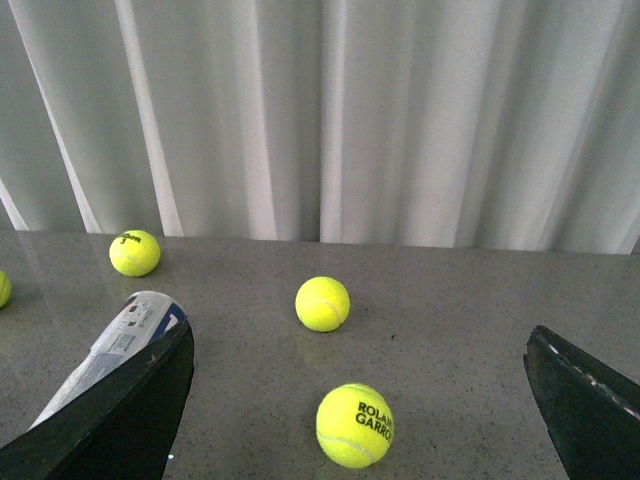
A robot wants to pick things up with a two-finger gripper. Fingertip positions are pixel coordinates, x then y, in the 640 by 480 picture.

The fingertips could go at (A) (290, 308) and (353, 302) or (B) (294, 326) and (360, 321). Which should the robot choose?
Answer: A

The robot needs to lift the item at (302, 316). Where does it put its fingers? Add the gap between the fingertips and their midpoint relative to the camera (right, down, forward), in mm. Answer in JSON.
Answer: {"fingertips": [[291, 310], [353, 303]], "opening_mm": 78, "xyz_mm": [3, 77, 495]}

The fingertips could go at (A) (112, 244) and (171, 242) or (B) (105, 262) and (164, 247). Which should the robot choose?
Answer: B

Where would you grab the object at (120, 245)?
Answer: [[107, 255], [164, 255]]

